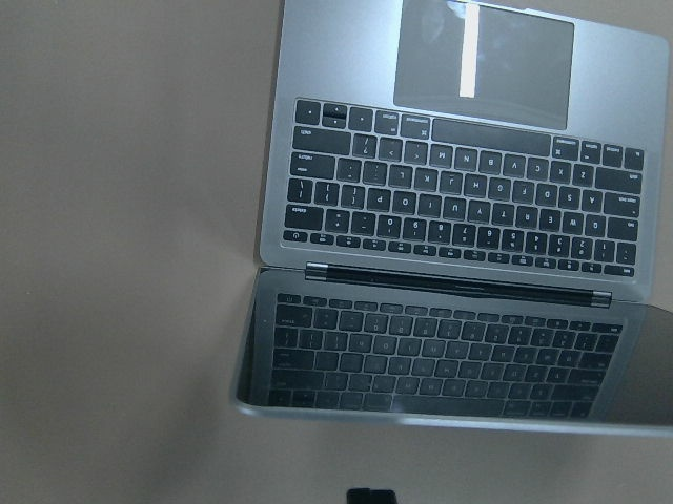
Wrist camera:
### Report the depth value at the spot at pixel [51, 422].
13.0 inches

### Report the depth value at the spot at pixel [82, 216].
13.2 inches

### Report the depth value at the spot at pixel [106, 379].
13.2 inches

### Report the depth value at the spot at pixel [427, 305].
11.6 inches

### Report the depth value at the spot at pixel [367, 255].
14.0 inches

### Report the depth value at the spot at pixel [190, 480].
13.5 inches

